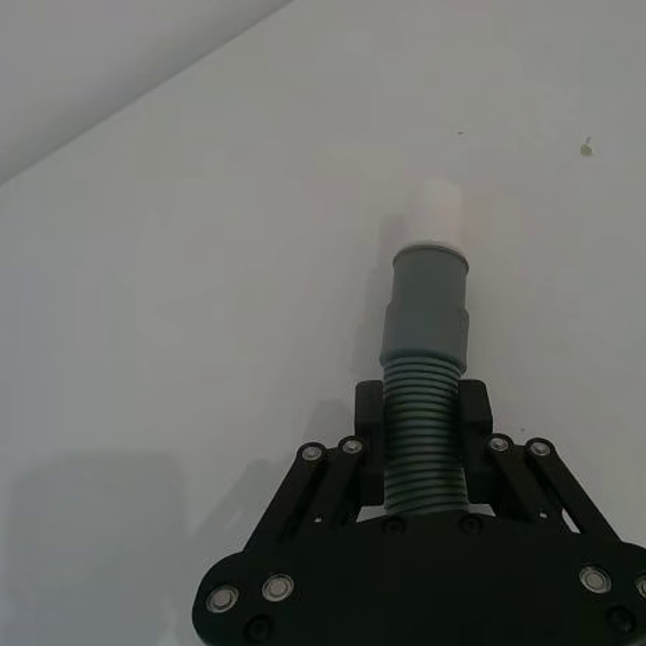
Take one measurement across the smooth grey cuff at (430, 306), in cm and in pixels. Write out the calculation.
True size ≈ 2.4 cm
Opposite edges: (389, 303), (465, 309)
Size in pixels = √((465 - 389)² + (309 - 303)²) = 76 px
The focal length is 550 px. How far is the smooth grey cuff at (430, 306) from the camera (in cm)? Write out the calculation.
Depth = focal length × true size / size in pixels = 550 × 2.4 / 76 = 17.4 cm
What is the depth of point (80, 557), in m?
0.17
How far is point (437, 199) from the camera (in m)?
0.19
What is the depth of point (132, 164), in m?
0.24
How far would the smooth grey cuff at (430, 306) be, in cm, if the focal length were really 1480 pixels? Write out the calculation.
Depth = focal length × true size / size in pixels = 1480 × 2.4 / 76 = 46.7 cm
